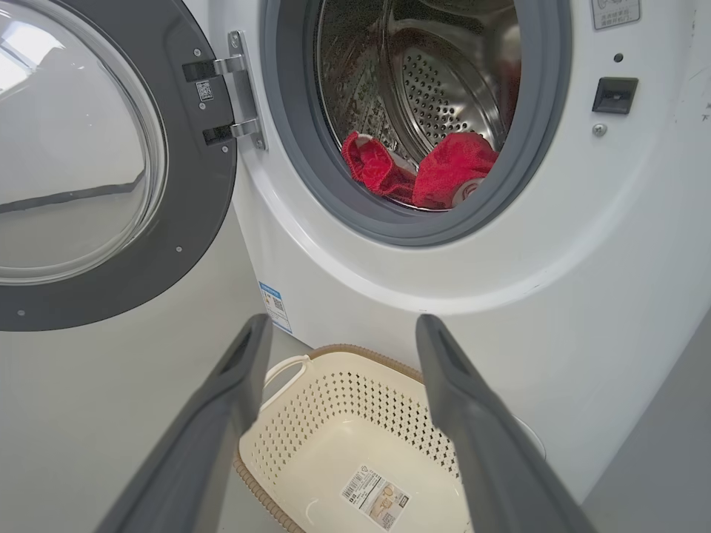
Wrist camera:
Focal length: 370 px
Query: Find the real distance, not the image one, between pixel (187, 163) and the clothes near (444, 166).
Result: 30.2 cm
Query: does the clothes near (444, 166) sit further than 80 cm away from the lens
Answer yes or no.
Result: No
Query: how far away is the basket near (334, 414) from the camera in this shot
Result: 53.8 cm
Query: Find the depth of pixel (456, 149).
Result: 41.7 cm
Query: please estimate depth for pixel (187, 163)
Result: 42.5 cm
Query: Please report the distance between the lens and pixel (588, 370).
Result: 31.5 cm
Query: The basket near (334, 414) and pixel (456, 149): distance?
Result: 39.8 cm
